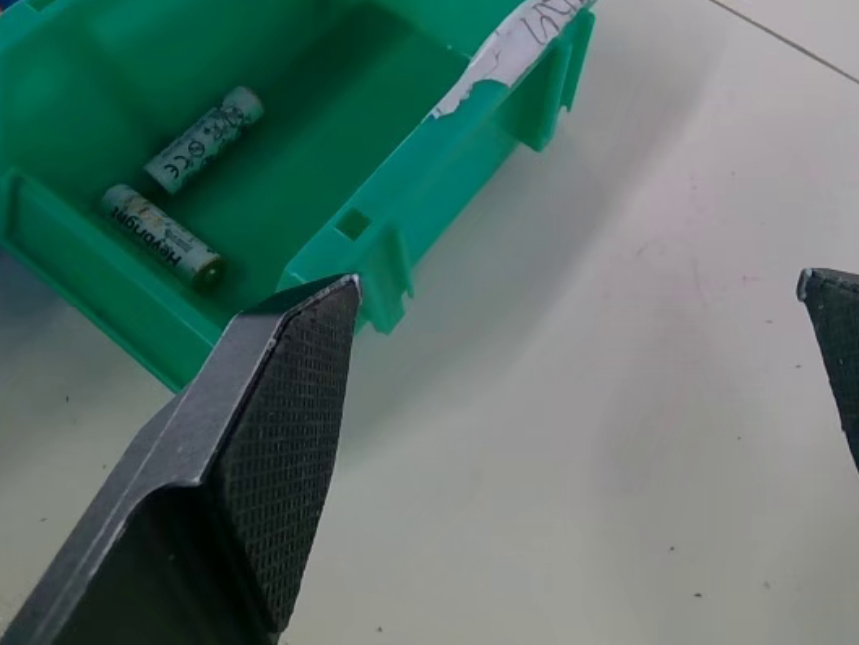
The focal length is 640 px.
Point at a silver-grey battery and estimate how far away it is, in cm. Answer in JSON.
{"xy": [132, 213], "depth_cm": 21.9}
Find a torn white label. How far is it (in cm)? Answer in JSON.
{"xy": [512, 51], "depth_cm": 19.5}
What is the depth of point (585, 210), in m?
0.250
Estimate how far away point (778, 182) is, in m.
0.262
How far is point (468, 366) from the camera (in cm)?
22.0
